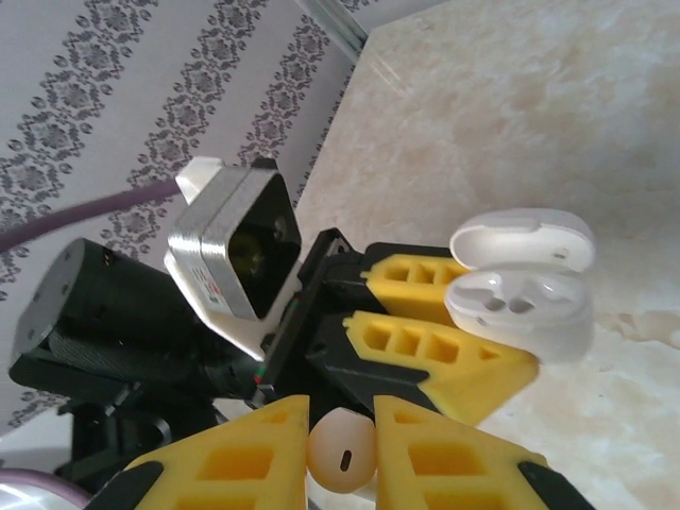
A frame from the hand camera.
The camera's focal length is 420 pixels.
Prompt: How far is the white charging case @ 523,298 from where the picture was taken?
Response: 13.1 cm or so.

Prompt: Report the longest visible dimension of the lid @ 534,236.
Response: 4.2 cm, roughly.

Prompt: What gripper opening do I need for the lid @ 534,236?
Response: Approximately 1.8 cm.

Prompt: i wonder if the white charging case @ 523,298 is wider than 9 cm
Reply YES or NO.
Response: NO

